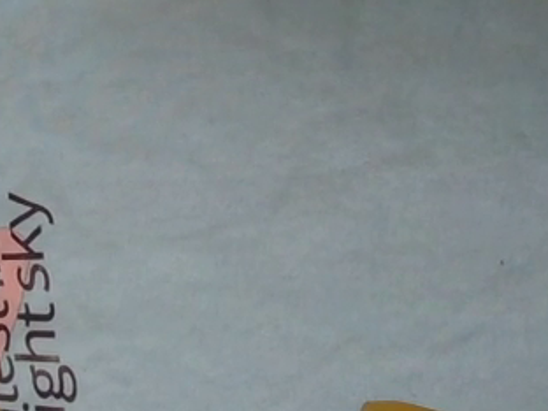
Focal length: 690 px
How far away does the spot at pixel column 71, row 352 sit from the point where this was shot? Somewhere near 0.237 m.
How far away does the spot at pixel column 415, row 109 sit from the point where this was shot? Somewhere near 0.194 m.
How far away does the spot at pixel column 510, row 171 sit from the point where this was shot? Somewhere near 0.189 m.
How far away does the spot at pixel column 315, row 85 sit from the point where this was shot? Somewhere near 0.200 m.
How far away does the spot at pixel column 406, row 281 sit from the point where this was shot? Somewhere near 0.200 m.
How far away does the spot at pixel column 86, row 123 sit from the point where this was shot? Somewhere near 0.224 m.
